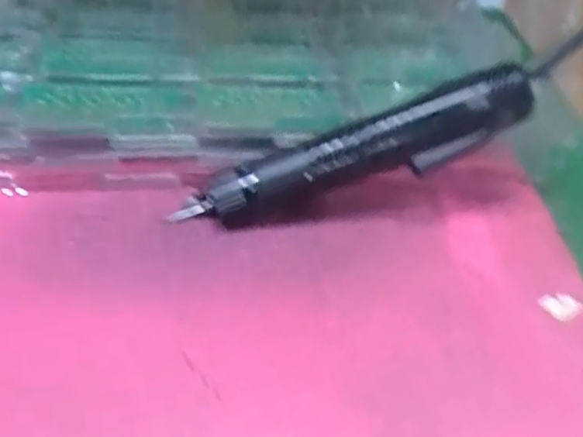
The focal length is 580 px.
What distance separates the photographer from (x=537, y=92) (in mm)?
399

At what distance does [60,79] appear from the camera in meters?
0.421

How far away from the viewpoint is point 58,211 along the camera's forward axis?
1.156 ft

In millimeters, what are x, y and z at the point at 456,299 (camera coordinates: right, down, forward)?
(87, 43, 309)

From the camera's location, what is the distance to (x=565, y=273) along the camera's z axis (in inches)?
13.50

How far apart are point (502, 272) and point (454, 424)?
9.8cm

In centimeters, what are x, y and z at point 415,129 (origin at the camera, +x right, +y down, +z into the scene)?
(7.1, -5.1, 33.2)

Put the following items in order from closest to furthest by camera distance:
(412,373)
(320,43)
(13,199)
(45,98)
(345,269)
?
(412,373)
(345,269)
(13,199)
(45,98)
(320,43)

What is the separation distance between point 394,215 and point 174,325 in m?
0.147

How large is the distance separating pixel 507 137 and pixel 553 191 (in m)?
0.048

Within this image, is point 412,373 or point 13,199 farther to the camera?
point 13,199

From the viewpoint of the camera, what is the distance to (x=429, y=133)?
0.332 meters

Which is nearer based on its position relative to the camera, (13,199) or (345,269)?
(345,269)

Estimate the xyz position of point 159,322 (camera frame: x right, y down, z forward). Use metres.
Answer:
(-0.073, 0.057, 0.320)

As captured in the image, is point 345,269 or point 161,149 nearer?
point 345,269

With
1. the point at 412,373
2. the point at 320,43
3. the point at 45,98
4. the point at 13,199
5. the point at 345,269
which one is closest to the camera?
the point at 412,373

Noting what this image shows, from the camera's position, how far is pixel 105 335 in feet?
1.041

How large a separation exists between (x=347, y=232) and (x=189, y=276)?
96mm

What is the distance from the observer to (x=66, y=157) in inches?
14.38

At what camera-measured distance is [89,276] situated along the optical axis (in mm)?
333

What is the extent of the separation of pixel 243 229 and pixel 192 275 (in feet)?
0.134

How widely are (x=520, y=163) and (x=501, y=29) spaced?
125 millimetres

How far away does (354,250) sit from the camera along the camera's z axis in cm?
32.7
